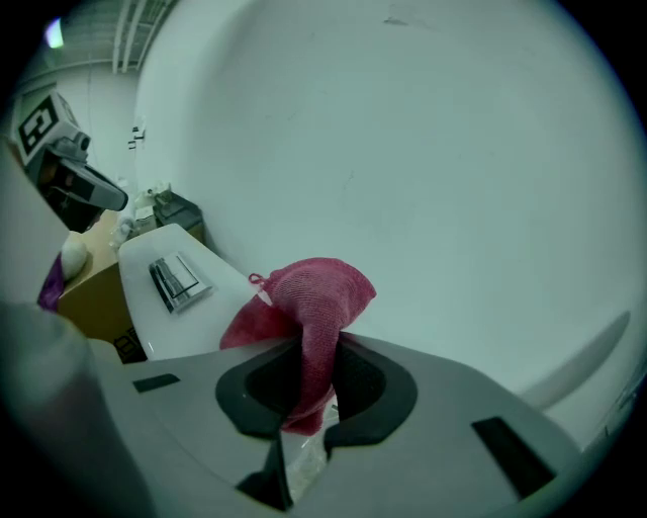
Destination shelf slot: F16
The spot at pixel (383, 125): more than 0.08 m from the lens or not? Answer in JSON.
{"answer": true}

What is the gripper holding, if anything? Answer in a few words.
A pinkish-red textured cloth.

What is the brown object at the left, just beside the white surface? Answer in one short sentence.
It looks like a cardboard box.

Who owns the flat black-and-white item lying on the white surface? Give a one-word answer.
Unknown

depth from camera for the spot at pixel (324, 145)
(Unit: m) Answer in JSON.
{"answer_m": 0.151}

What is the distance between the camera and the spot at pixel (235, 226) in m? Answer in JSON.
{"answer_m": 0.291}

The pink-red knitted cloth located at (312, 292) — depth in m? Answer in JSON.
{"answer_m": 0.095}

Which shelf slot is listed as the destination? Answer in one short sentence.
The destination shelf slot is F16.

